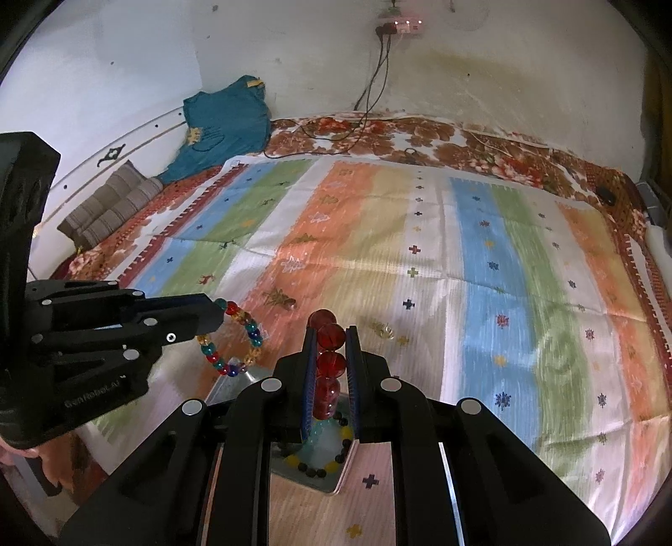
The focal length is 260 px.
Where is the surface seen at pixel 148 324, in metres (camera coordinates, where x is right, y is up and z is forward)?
(-0.087, -0.023, 0.096)

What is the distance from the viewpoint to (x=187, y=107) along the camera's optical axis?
883mm

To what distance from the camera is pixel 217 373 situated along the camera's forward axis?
282 millimetres

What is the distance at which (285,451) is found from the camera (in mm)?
214

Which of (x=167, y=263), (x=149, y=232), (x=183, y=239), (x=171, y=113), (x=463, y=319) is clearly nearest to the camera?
(x=463, y=319)

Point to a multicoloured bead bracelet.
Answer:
[234, 342]

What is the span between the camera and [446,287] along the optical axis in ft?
1.15

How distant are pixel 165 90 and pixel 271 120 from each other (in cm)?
55.9

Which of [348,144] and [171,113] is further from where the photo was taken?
[171,113]

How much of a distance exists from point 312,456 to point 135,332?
210 millimetres

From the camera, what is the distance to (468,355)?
28.1 centimetres

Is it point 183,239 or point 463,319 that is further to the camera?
point 183,239

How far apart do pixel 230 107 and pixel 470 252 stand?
1088 mm

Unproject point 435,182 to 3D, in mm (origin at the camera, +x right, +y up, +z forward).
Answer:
(250, 229, 584)

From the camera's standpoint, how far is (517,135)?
2.231 ft

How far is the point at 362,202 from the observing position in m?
0.53

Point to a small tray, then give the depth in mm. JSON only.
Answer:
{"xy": [324, 483], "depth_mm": 186}

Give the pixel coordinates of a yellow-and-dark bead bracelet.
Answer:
(324,460)

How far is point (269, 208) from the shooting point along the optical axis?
545 mm

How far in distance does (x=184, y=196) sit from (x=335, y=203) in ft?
1.60
